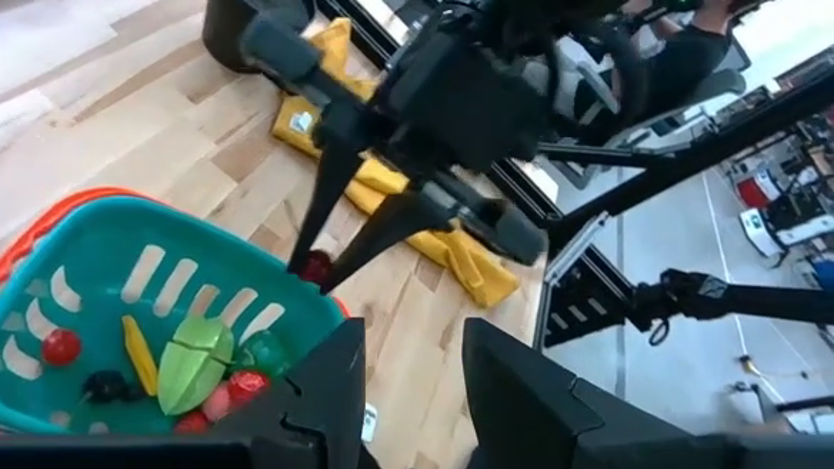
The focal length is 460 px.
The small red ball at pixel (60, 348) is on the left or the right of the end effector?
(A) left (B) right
A
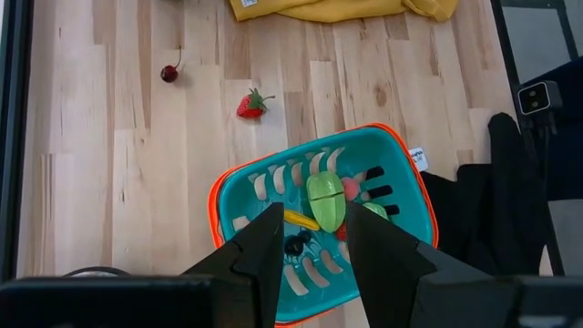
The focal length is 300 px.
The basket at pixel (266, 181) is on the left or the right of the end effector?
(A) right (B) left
B
